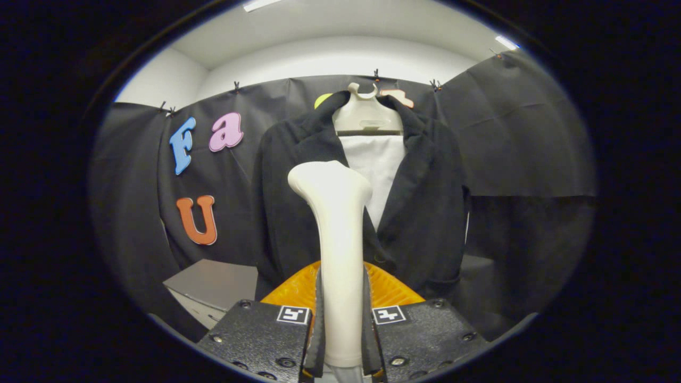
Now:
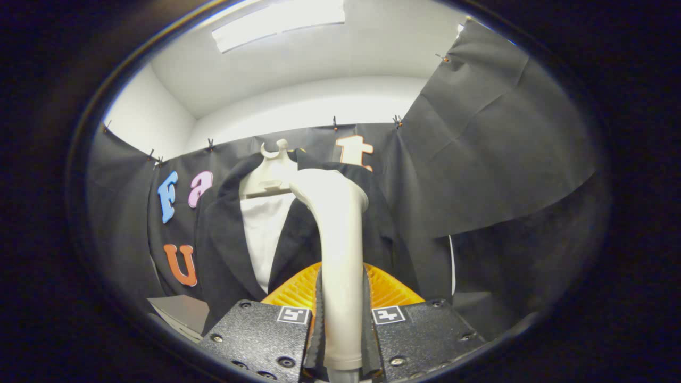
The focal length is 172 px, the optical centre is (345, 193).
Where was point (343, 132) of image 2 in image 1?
[385, 84]
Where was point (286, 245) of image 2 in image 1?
[405, 185]
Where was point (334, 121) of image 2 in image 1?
[376, 73]
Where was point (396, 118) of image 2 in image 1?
[433, 82]
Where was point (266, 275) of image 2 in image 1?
[376, 215]
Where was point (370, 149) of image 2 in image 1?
[411, 104]
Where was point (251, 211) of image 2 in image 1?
[353, 149]
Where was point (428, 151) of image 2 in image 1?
[466, 119]
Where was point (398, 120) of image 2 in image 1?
[436, 84]
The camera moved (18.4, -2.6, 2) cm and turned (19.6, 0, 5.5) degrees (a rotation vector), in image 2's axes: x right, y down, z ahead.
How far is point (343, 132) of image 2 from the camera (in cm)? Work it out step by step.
Match in image 1: (385, 84)
Lens distortion: too large to triangulate
Depth by eye ≈ 92.7 cm
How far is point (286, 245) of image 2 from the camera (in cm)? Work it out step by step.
Match in image 1: (405, 185)
Lens distortion: too large to triangulate
Depth by eye ≈ 23.0 cm
